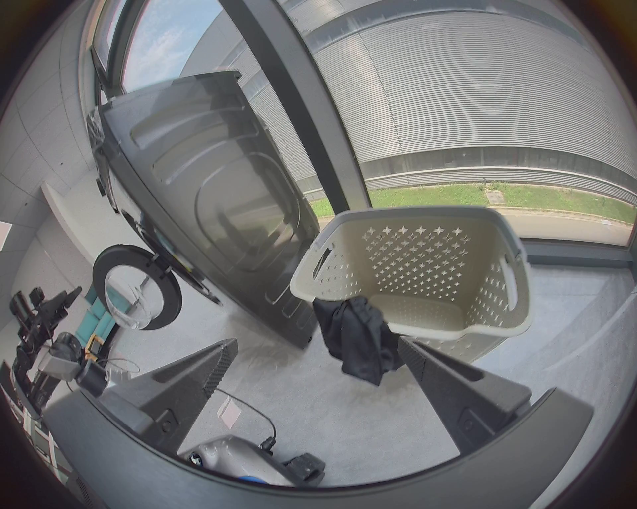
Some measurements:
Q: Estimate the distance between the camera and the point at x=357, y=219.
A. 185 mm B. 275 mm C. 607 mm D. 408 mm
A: D.
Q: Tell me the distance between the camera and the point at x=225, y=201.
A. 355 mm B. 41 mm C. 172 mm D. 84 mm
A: A.
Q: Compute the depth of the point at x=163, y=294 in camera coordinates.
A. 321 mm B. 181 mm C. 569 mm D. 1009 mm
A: C.
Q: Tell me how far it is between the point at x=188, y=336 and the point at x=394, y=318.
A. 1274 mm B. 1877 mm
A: A.
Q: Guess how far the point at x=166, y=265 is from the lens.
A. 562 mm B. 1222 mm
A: A.
